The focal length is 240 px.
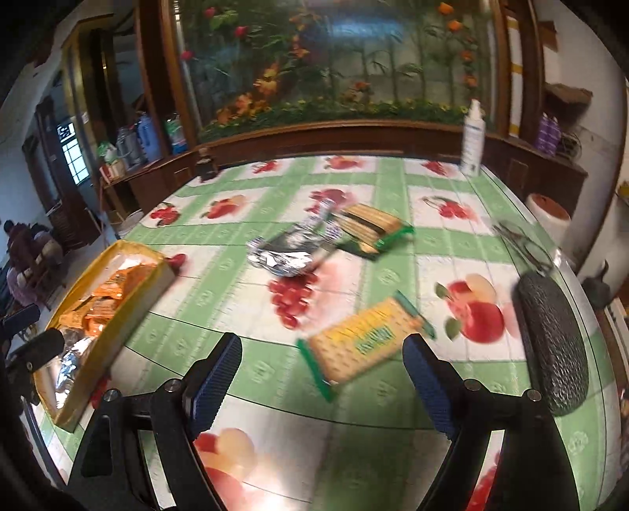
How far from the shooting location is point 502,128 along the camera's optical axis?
0.825 meters

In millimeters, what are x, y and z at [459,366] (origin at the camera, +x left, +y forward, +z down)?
(-116, 168, 80)

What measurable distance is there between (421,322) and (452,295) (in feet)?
0.206

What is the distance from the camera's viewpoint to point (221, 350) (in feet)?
0.310

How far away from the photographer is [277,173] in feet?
1.714

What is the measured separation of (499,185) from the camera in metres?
0.360

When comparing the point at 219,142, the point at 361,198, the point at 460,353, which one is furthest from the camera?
the point at 219,142

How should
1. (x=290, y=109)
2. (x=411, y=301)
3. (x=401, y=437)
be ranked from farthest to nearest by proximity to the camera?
(x=290, y=109) > (x=411, y=301) > (x=401, y=437)

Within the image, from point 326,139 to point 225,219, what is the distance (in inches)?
36.93

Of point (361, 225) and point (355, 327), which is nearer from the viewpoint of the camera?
point (355, 327)

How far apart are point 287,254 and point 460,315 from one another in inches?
7.38

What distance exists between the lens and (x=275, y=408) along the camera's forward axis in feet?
0.543

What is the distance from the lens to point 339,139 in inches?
43.01

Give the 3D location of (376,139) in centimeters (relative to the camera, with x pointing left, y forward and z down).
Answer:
(-27.8, 105.6, -65.4)

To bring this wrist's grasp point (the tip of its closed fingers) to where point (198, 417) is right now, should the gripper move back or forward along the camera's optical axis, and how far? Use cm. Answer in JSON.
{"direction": "back", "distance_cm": 6.8}

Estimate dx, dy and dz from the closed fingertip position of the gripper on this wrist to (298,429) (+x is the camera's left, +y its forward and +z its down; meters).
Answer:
(0.017, 0.023, 0.081)

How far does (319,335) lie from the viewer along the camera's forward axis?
0.190m

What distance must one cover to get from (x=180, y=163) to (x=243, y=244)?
53.25 inches

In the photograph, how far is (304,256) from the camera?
25.2 cm

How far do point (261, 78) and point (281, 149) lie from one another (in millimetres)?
433

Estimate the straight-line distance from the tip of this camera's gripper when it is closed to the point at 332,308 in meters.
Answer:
0.103

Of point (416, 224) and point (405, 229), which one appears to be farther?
point (416, 224)

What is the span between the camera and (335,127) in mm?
1052

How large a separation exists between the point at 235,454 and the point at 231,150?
4.702 ft

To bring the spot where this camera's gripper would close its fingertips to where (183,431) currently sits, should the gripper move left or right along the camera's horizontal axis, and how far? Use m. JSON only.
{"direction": "left", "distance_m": 0.040}

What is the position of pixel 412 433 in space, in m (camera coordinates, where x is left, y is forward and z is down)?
(-0.066, 0.137, 0.118)

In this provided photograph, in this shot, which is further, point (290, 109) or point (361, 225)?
point (290, 109)
